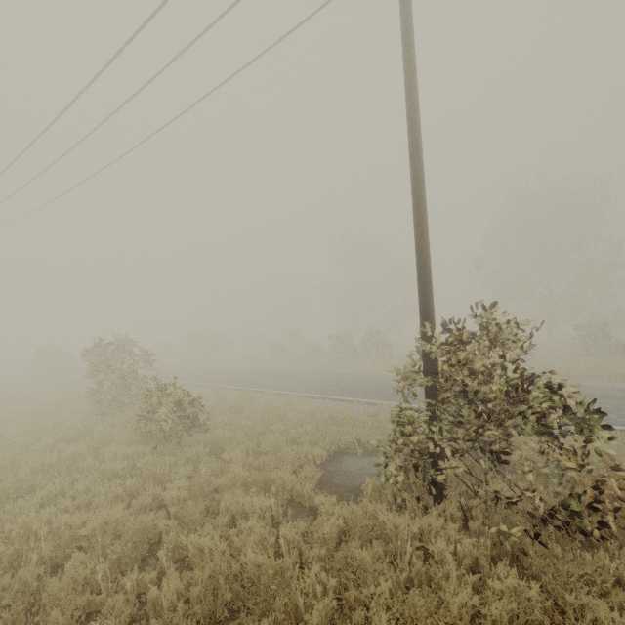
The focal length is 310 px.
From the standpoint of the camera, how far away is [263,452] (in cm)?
861

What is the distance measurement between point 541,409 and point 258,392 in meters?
13.4

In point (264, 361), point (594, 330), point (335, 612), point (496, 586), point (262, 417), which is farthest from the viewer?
point (264, 361)

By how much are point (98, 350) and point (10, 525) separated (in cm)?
1159

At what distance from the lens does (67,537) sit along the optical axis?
16.1ft

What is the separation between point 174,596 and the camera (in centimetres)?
383

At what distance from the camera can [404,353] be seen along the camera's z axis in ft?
101

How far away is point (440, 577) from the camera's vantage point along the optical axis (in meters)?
4.11

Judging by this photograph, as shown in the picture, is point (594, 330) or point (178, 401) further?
point (594, 330)

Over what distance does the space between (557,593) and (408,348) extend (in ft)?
111

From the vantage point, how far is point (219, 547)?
4.34m

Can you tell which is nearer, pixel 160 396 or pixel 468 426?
pixel 468 426

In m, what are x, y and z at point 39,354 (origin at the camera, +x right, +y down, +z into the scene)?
(-22.57, 3.51, 25.84)

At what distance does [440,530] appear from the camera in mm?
5062

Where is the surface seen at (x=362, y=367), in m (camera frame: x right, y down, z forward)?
(3.87, 4.25, 24.05)

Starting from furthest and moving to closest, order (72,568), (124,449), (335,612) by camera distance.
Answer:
1. (124,449)
2. (72,568)
3. (335,612)

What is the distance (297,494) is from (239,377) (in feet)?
47.7

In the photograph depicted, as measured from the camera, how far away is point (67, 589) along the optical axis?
4016mm

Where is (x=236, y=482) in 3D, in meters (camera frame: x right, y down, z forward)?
(-1.56, 3.52, 6.45)

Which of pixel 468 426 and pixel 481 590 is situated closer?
pixel 481 590

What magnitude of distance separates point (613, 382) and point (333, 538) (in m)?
17.1
